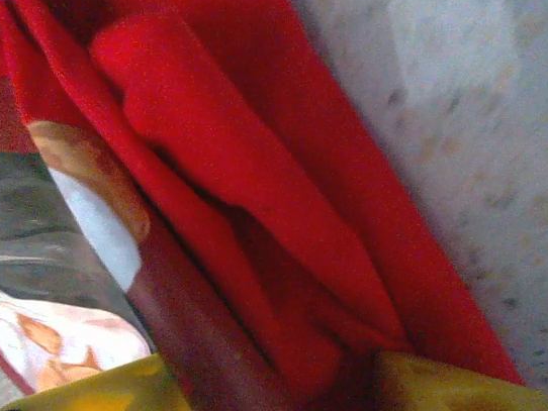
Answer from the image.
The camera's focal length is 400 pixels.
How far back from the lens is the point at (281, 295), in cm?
8
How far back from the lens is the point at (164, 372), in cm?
8
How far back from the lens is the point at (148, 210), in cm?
7
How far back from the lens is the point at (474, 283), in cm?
8
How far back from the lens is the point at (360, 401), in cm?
8
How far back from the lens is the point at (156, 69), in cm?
7
